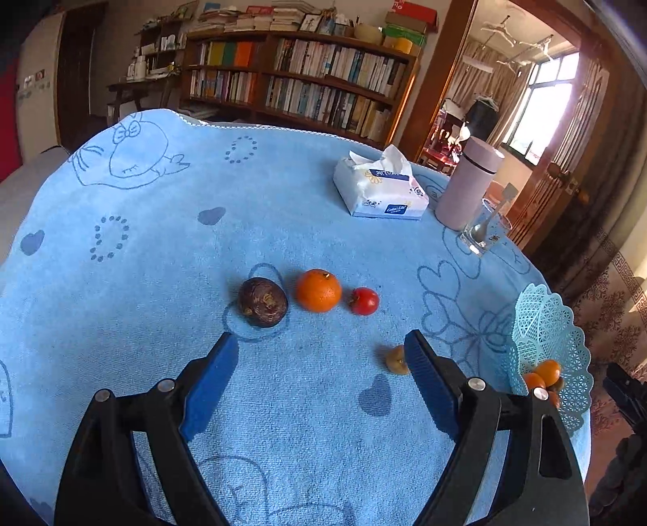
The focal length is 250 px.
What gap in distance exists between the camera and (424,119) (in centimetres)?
111.3

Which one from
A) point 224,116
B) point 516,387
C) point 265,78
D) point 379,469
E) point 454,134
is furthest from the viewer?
point 454,134

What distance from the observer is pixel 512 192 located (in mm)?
337

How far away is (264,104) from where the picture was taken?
1280 millimetres

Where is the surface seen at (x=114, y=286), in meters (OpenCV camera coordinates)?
(-0.191, 0.018, 0.171)

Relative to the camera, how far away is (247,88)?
1.247 m

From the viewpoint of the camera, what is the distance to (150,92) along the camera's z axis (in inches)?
68.69

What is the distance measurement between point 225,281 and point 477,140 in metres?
0.397

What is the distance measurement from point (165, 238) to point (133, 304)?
0.082 meters

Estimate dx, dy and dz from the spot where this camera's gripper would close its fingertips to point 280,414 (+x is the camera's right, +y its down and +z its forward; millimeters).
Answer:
(-29, 71, 25)

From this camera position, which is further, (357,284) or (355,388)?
(357,284)

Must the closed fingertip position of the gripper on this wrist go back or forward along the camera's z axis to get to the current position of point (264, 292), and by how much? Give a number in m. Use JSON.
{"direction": "forward", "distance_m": 0.063}

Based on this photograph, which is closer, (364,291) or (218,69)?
(364,291)

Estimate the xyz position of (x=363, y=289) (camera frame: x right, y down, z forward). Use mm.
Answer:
(39, 20, 226)

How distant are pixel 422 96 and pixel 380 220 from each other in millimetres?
1210

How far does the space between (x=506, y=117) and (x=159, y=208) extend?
482.2 cm

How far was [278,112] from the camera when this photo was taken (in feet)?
4.124

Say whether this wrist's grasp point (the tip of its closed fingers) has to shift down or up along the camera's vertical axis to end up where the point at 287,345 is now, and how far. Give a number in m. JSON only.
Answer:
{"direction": "down", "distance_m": 0.029}

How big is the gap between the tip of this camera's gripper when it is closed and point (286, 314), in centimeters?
8.6

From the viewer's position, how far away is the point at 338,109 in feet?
3.762

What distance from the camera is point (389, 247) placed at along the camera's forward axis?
302 millimetres

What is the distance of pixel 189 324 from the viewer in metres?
0.179

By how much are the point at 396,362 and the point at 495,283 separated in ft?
0.833

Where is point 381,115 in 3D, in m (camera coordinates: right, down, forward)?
(0.302, -0.758, 1.053)

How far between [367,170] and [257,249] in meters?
0.189

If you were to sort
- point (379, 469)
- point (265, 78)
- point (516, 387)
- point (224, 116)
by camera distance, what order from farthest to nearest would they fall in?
point (224, 116) → point (265, 78) → point (516, 387) → point (379, 469)
